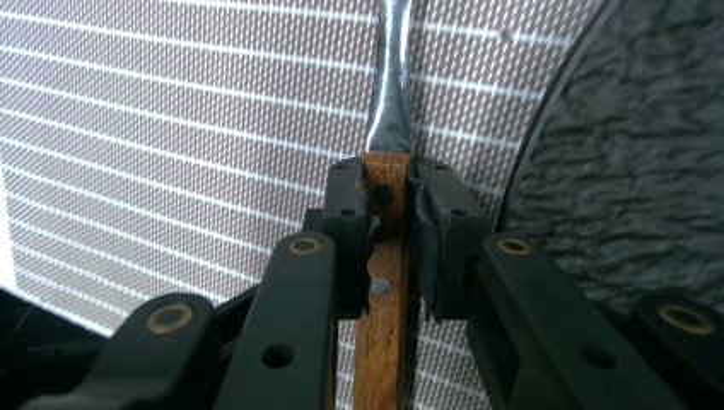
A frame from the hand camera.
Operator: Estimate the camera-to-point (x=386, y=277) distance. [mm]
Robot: 100 mm
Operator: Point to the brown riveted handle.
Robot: (x=381, y=282)
